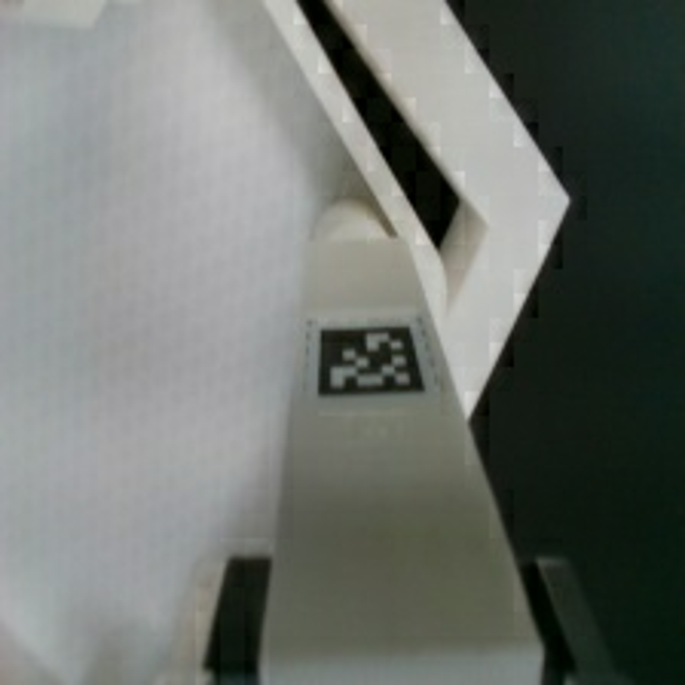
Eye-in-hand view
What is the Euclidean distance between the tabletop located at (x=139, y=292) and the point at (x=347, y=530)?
approximately 13.4cm
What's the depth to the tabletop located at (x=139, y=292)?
approximately 17.7cm
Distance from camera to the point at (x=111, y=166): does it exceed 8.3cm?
yep
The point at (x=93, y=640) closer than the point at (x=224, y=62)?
nope
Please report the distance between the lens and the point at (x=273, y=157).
approximately 17.3cm
